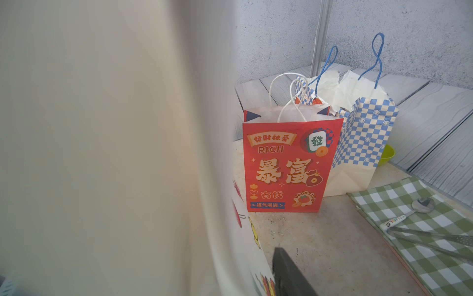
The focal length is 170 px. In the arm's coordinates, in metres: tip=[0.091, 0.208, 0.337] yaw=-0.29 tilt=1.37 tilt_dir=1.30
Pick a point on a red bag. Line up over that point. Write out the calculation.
Red bag: pixel (288, 150)
Where the gripper would land: below the image
Error right in the image ≈ 0.108 m
Error up in the image ≈ 0.262 m
Image right, in the arm's axes = (cos(yaw), sin(yaw)) = (cos(-0.29), sin(-0.29)) = (0.958, -0.286)
Image up, in the arm's axes = (-sin(yaw), cos(yaw)) = (0.286, 0.958)
Move = error right * image right + error up * image up = 0.108 * (0.958, -0.286) + 0.262 * (0.286, 0.958) = (0.178, 0.220) m
Goal = tip + move = (0.091, 0.208) + (0.178, 0.220) = (0.269, 0.428) m
Distance to move = sqrt(0.178^2 + 0.220^2) = 0.283 m
Lined up before moving (within 0.02 m)? 0.283 >= 0.02, so no
